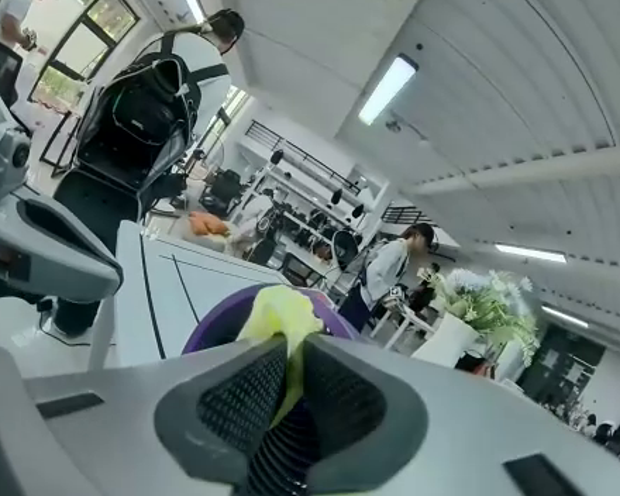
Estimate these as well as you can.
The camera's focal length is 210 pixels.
Find the depth of the point at x=234, y=282. (in centimeters) Number only.

53

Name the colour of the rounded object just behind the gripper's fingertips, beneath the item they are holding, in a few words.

Purple

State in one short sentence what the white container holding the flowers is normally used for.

It is normally used for holding and displaying flowers or plants.

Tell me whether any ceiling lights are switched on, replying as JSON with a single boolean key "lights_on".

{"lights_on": true}

